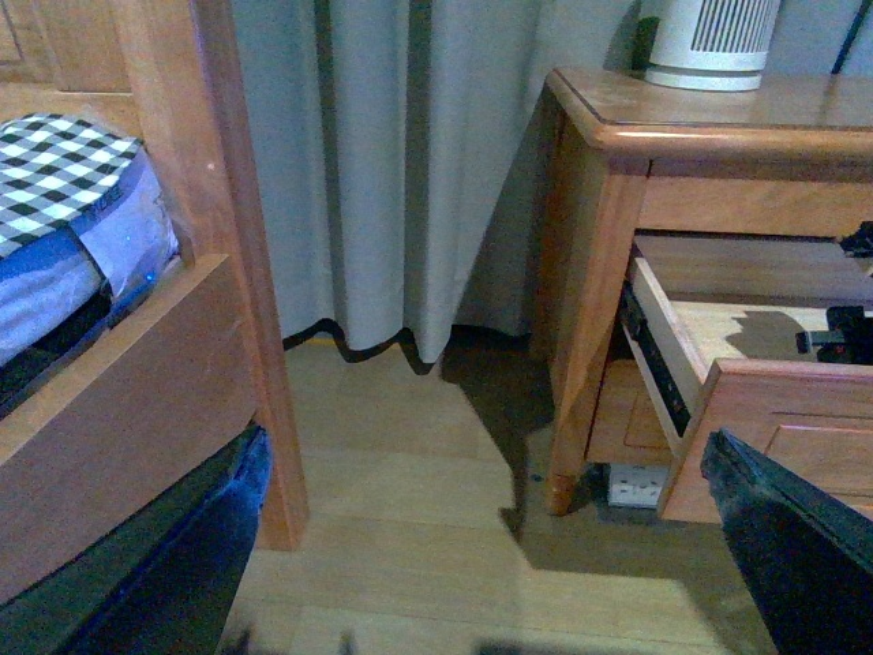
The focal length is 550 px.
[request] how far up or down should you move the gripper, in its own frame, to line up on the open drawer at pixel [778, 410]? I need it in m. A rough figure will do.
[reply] 0.12 m down.
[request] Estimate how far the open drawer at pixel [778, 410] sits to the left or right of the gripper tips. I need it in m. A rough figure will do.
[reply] 0.19 m to the right.
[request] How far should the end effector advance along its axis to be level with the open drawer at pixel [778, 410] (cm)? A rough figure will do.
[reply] ~17 cm.
